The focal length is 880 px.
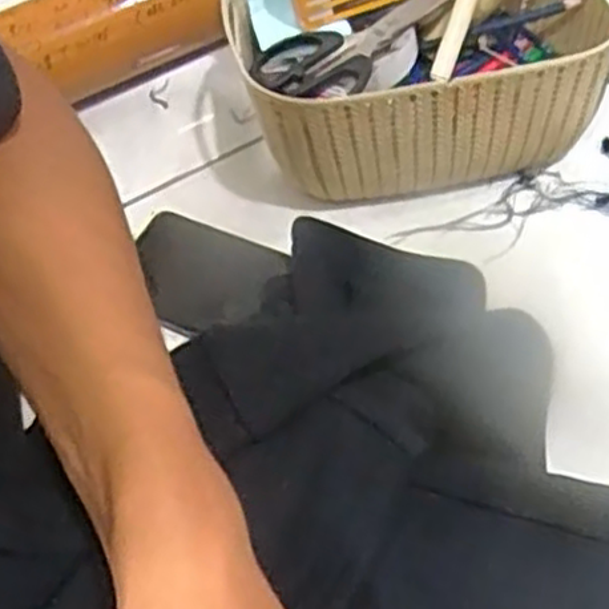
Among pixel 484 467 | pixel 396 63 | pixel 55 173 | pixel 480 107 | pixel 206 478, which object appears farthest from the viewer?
pixel 396 63

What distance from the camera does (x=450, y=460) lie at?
0.348 m

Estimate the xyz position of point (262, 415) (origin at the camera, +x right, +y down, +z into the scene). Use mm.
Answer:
(-16, 41, 337)

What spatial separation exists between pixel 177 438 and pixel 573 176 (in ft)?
1.361

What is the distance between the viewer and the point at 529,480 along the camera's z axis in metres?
0.350

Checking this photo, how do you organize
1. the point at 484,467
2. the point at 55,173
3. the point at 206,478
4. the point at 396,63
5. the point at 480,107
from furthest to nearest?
the point at 396,63, the point at 480,107, the point at 484,467, the point at 55,173, the point at 206,478

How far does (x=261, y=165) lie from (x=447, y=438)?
327 mm

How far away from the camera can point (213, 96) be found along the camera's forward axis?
0.685m

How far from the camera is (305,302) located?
40.0cm

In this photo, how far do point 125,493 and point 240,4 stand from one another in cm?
44.1

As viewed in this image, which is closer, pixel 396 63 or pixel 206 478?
pixel 206 478

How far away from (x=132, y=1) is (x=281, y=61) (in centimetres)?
13.5

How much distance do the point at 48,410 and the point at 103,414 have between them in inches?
1.27

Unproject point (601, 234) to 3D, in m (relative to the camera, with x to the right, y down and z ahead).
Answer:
(0.195, -0.046, 0.566)

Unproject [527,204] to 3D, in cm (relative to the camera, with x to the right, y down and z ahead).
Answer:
(15.0, -6.8, 58.3)

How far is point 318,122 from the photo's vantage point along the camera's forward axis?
1.719 feet

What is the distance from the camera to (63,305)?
287mm

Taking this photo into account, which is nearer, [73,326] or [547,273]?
[73,326]

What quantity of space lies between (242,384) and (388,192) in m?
0.285

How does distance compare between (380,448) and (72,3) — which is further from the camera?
(72,3)

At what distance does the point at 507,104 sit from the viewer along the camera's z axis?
53.5 centimetres

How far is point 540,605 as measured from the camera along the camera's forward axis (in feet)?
1.055

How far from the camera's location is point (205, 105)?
2.246 feet
